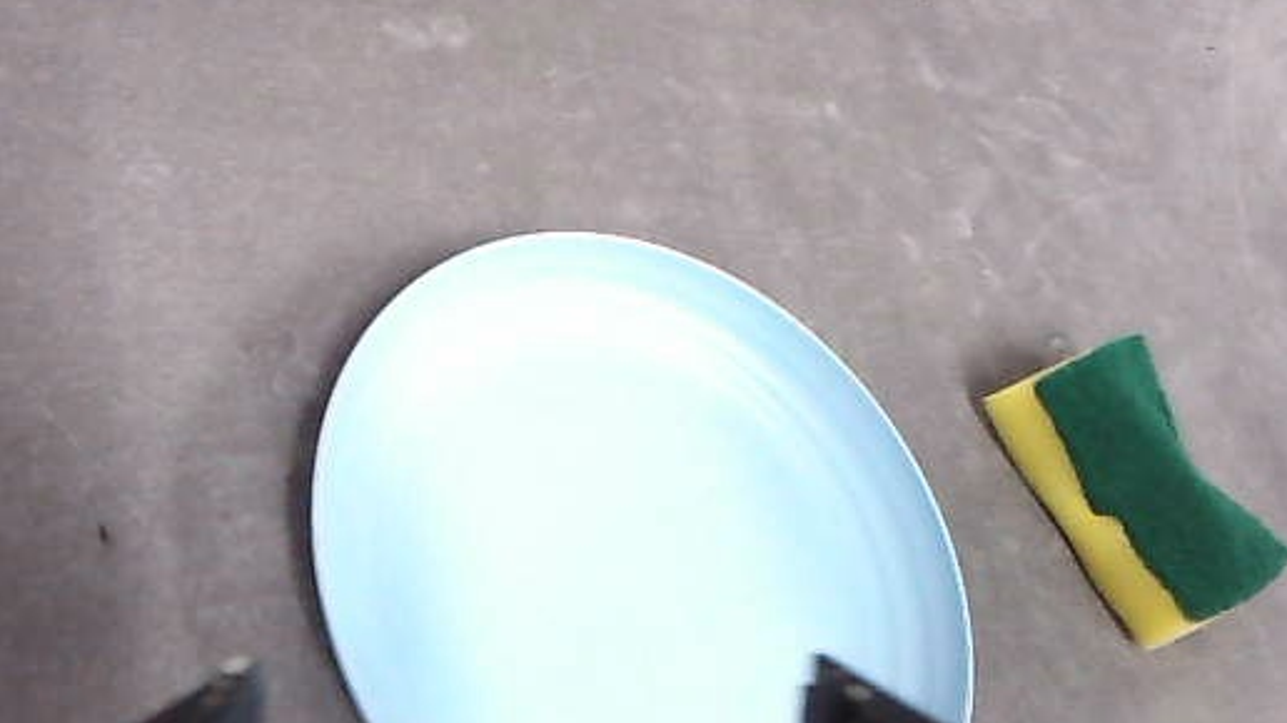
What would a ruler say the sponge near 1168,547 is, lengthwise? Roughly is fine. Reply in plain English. Physically, the sponge near 1168,547 is about 10 centimeters in length.
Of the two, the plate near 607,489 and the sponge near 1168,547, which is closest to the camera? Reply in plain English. Depth-wise, of the plate near 607,489 and the sponge near 1168,547, the nearer is the plate.
